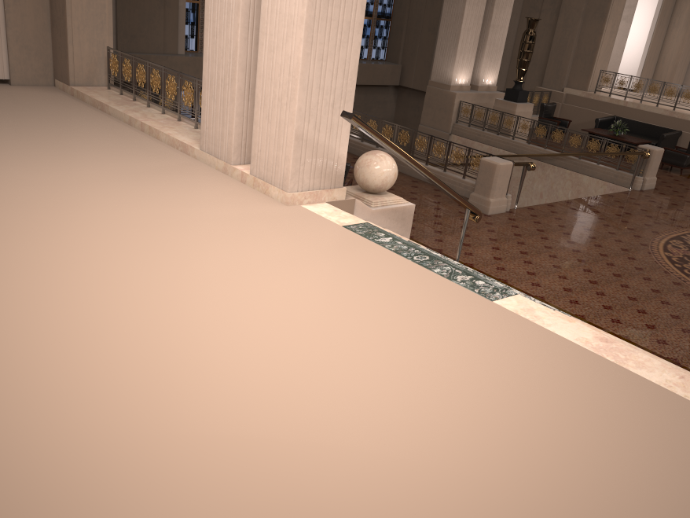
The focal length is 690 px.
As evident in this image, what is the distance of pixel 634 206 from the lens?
1279 cm

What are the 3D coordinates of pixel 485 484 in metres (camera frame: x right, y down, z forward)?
(0.66, 1.05, 3.17)

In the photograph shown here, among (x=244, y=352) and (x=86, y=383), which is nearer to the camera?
(x=86, y=383)

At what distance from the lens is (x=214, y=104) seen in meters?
7.65

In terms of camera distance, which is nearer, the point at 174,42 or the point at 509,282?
the point at 509,282

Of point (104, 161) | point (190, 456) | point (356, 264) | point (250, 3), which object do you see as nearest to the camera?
point (190, 456)

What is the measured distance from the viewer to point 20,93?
10447 mm

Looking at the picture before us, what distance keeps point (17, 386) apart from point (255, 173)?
4165mm

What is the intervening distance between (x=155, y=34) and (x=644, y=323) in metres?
15.6

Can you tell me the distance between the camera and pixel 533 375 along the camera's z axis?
423 cm

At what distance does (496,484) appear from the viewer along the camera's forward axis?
318cm

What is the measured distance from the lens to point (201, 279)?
4951mm

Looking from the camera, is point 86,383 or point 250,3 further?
point 250,3

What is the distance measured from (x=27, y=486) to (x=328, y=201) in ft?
15.8

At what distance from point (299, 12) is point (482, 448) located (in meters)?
4.38

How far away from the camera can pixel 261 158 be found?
711 centimetres

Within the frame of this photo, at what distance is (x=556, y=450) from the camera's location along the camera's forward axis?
350 centimetres

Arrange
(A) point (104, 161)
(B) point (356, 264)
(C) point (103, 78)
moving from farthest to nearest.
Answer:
(C) point (103, 78) > (A) point (104, 161) > (B) point (356, 264)

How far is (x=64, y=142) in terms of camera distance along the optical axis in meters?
8.07

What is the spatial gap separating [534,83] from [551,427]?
62.3 feet

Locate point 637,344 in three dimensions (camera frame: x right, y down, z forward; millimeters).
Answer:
(3033, 891, 7188)

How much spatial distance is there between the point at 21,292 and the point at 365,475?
2634mm

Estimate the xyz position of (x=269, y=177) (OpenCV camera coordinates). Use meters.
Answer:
(-0.76, -0.81, 7.05)
